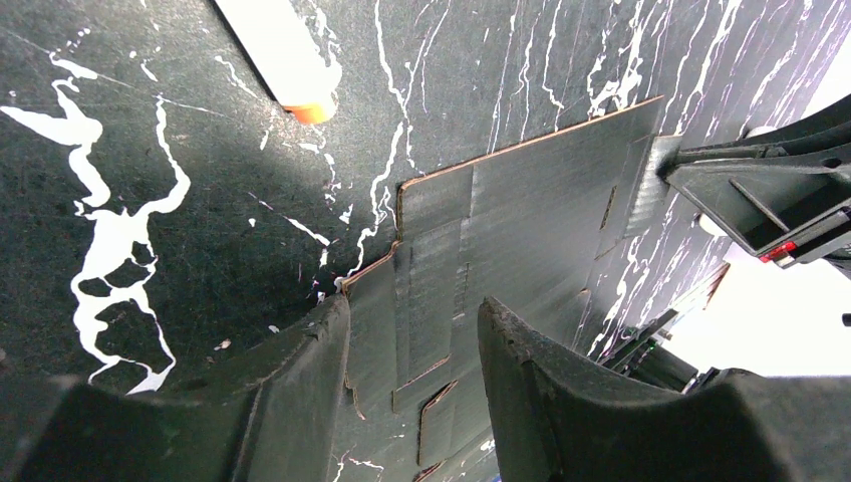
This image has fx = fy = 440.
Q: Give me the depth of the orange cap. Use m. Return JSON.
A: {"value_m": 0.101}
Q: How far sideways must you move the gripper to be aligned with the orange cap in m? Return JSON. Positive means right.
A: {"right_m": -0.022}
